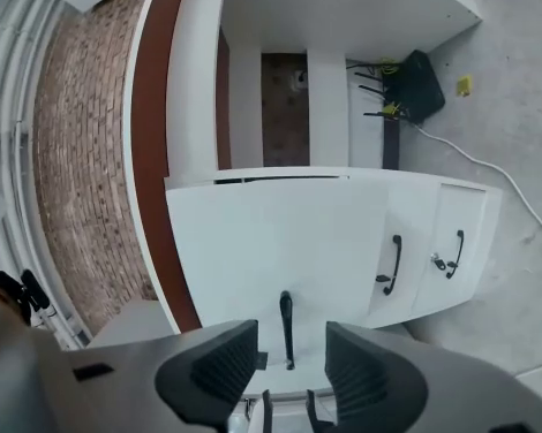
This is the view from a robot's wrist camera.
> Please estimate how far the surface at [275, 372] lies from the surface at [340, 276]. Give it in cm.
16
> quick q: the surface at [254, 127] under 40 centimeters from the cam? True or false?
false
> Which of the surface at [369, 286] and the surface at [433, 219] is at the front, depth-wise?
surface at [369, 286]
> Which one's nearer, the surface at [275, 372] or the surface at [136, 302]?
surface at [275, 372]
